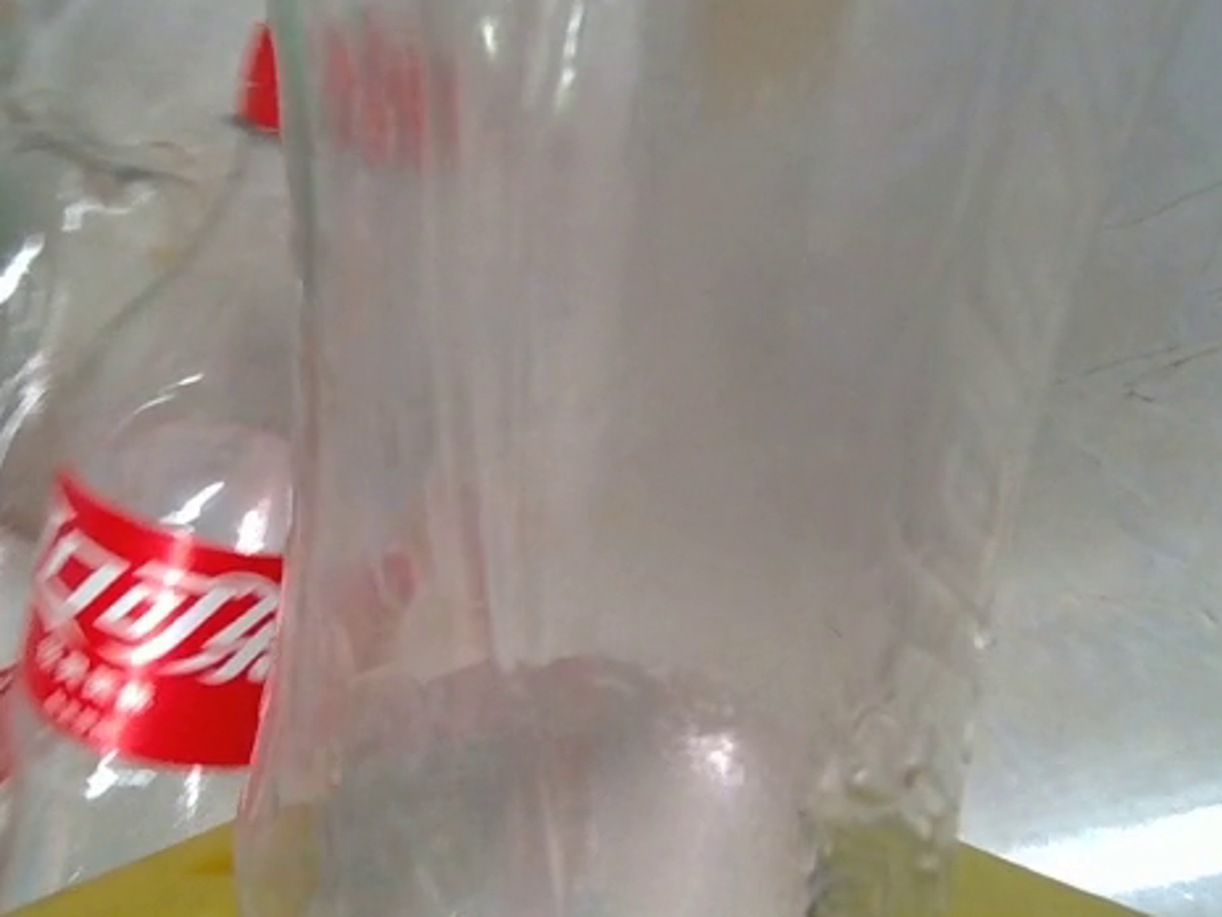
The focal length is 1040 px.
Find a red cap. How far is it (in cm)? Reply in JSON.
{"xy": [256, 106], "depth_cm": 17.2}
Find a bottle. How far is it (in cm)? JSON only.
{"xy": [159, 586], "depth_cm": 17.2}
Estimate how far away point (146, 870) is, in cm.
7.7
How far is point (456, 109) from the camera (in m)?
0.199
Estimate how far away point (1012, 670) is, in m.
0.167
